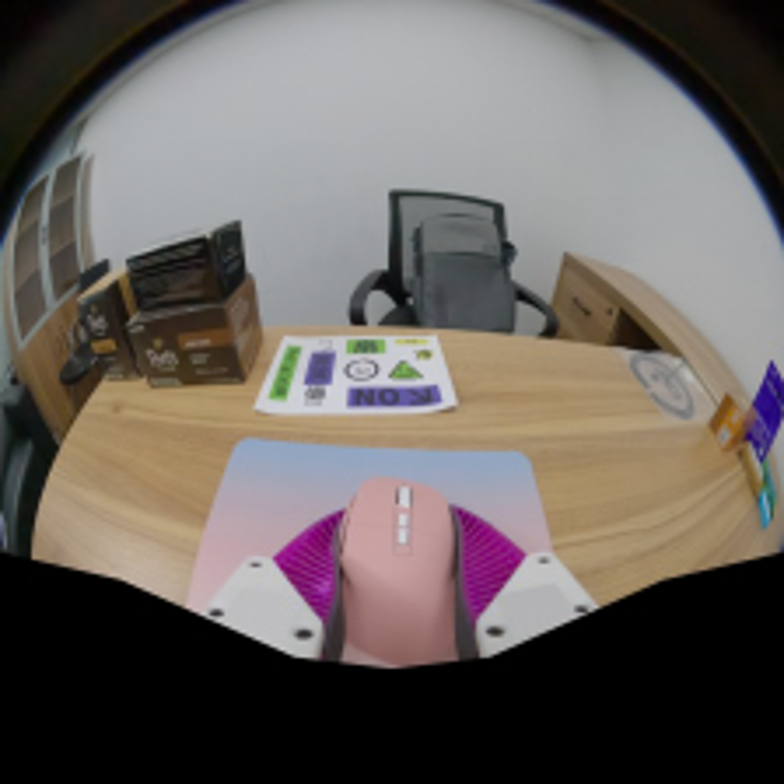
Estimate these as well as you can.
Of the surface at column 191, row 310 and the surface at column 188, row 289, the surface at column 191, row 310 is lower.
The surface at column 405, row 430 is 0.000 m above the tabletop.
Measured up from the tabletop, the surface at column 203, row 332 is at 0.071 m.
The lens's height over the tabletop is 0.210 m.
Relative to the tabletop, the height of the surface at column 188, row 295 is 0.111 m.
